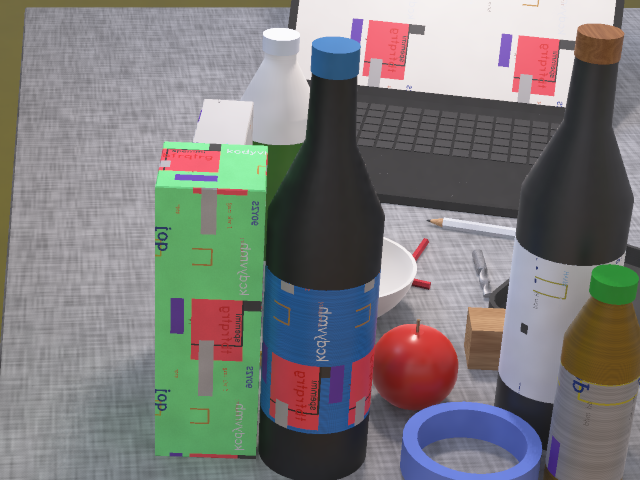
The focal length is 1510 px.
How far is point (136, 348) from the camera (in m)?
1.164
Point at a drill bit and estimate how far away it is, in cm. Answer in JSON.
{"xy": [481, 271], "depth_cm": 128.5}
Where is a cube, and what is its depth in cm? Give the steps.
Pixel: (484, 337)
Edge pixels: (480, 369), (486, 308)
Size in pixels = √((486 - 480)² + (369 - 308)²) = 61 px
Real size ≈ 4.8 cm
Distance from the camera = focal length · real size / size in pixels = 1510 · 4.8 / 61 = 118.8 cm
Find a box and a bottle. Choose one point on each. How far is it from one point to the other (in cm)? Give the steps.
Box: at (208, 298), depth ≈ 98.3 cm
Bottle: at (564, 230), depth ≈ 99.2 cm
Difference across the image ≈ 23.8 cm
Depth difference = 99.2 - 98.3 = 0.9 cm
Total distance = √(difference across the image² + depth difference²) = √(23.8² + 0.9²) = 23.8 cm
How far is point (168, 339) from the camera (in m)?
0.998
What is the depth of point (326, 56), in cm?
90.8
